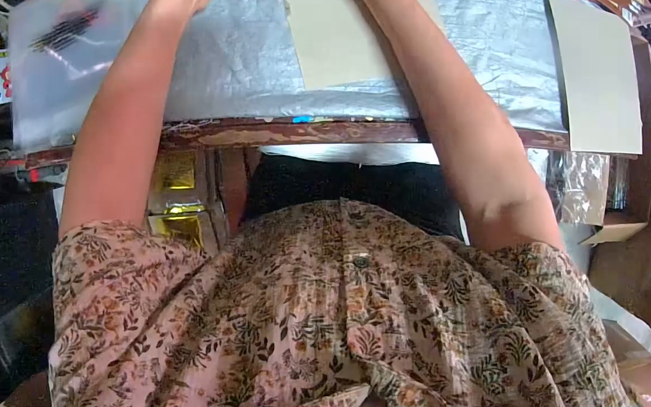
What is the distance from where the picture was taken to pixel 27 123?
324 mm

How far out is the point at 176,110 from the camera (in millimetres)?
349

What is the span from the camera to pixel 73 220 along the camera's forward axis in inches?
8.98

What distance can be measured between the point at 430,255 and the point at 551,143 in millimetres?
219

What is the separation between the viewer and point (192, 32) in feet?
1.10

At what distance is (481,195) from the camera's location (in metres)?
0.28

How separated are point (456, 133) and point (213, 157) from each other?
718 mm

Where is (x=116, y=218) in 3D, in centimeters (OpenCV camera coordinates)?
(-17.7, 1.3, 25.5)

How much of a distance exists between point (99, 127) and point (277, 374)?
0.23m

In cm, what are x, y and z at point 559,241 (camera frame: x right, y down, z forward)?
(21.0, 3.1, 25.2)

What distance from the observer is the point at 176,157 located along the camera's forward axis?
2.927ft

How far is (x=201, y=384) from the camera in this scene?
0.18 m

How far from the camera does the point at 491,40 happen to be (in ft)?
1.09

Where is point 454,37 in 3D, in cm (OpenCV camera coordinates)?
(15.0, -18.2, 33.3)

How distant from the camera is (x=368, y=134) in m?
0.34
